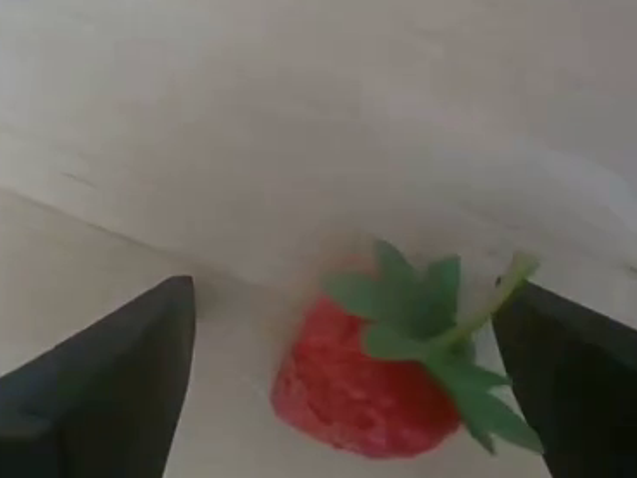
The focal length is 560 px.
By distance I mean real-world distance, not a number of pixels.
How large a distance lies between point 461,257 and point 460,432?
1.62 inches

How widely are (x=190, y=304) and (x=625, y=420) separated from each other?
6.8 cm

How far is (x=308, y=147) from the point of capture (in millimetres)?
116

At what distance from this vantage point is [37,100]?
0.356ft

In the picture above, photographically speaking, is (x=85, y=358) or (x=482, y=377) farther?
(x=482, y=377)

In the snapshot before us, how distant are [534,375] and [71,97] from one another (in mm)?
102

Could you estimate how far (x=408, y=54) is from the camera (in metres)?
0.116

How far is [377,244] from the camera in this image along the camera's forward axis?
0.122m

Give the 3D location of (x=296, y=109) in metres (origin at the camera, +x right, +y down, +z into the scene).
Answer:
(-0.005, -0.027, 0.115)

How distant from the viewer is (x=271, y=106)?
0.375ft

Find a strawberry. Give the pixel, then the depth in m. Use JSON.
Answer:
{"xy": [361, 387], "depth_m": 0.103}

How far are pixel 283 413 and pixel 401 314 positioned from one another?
3.0cm

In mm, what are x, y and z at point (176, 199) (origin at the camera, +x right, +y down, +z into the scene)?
(-30, -8, 115)

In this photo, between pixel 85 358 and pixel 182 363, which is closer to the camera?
pixel 85 358

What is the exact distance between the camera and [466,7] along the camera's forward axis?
4.55 inches

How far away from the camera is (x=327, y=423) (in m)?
0.106

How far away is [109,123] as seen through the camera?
0.364 ft

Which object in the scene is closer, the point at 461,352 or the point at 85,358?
the point at 85,358
